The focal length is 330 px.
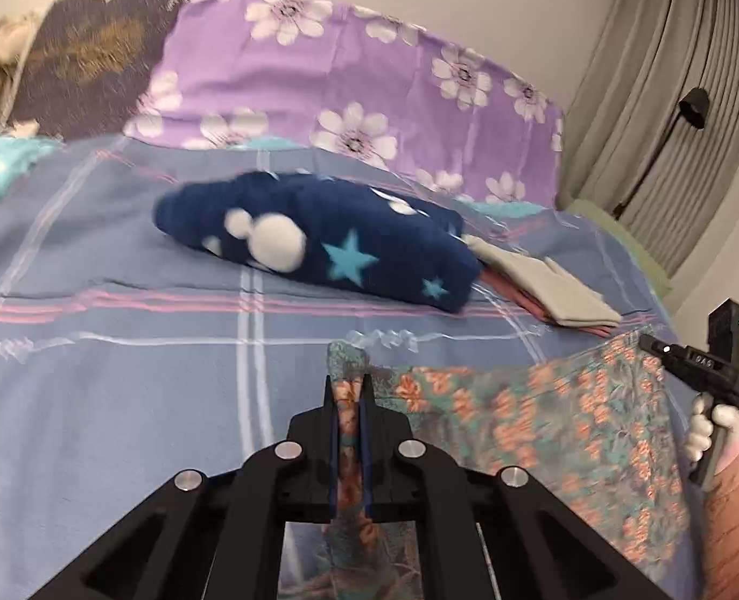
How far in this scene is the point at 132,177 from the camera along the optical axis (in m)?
0.392

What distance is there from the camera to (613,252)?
0.777 metres

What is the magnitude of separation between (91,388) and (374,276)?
0.278 metres

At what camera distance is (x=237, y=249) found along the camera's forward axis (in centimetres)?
33.4

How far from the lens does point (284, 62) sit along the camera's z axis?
2.263 feet

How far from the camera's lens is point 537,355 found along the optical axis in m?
0.344

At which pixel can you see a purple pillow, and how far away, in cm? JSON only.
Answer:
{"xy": [356, 91], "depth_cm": 78.7}

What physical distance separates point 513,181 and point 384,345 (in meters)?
1.039

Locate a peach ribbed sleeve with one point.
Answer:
(738, 533)

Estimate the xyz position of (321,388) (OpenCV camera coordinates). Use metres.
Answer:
(-0.035, 0.065, 0.233)

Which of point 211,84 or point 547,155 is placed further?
point 547,155

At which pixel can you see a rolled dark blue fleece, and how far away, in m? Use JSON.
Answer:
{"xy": [323, 242], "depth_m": 0.331}

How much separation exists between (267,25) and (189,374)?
93.0 cm

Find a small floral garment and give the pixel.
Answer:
(544, 425)

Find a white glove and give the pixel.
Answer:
(705,425)

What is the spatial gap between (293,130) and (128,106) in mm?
452

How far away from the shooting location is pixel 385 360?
27.0 centimetres

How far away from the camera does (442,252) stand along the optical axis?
336 millimetres

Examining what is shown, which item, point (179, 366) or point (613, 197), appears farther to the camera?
point (613, 197)

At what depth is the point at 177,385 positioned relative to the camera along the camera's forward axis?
0.193 meters

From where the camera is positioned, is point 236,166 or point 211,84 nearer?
point 236,166

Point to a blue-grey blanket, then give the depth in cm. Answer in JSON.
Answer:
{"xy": [86, 409], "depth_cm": 15.0}

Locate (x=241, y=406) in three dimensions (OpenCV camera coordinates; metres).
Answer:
(-0.084, 0.071, 0.200)
